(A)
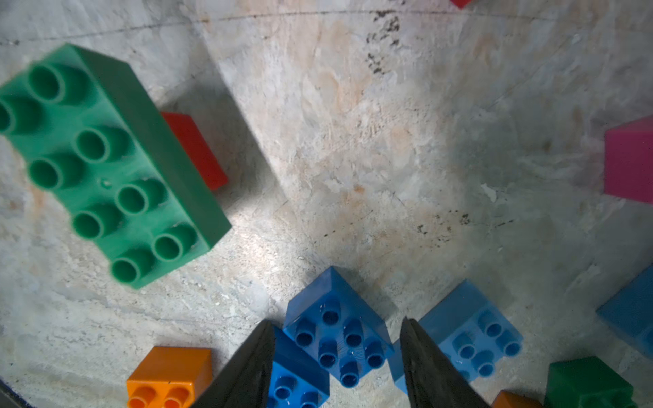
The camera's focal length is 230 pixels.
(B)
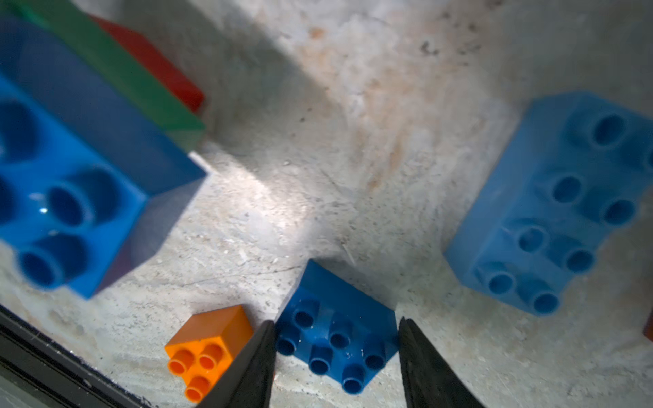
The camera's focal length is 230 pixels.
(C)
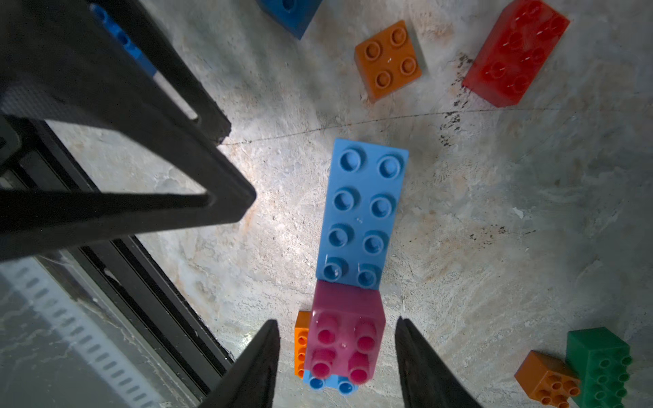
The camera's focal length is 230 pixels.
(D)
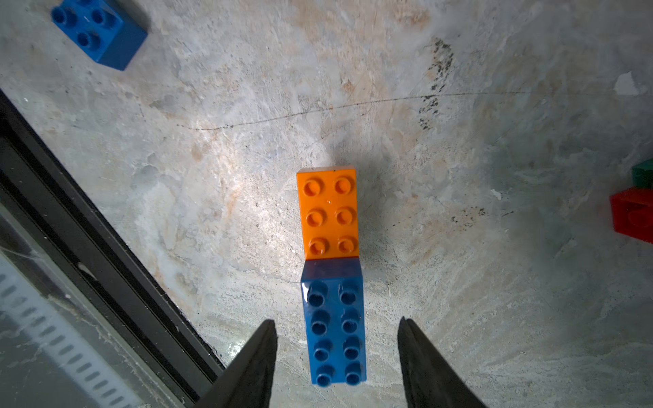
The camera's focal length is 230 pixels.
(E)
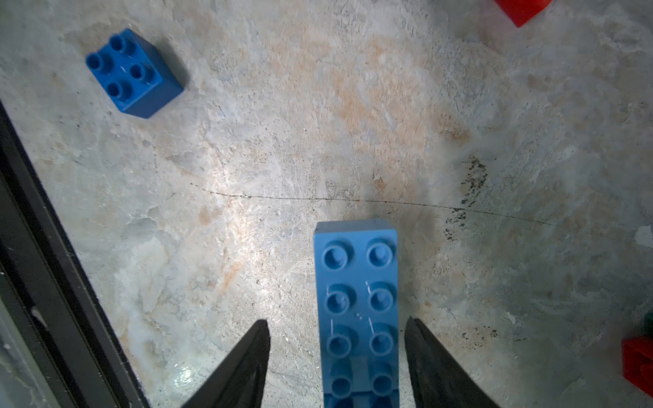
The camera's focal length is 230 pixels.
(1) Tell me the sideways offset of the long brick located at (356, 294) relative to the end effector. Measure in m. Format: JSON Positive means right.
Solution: {"right_m": 0.009}
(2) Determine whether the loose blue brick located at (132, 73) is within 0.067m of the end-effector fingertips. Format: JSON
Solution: {"estimate": false}
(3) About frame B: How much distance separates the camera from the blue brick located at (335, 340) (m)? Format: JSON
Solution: {"estimate_m": 0.090}
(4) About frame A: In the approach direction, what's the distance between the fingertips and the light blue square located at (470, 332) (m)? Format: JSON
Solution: {"estimate_m": 0.014}
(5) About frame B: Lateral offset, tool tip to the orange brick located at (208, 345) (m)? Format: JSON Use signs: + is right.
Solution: {"right_m": -0.056}
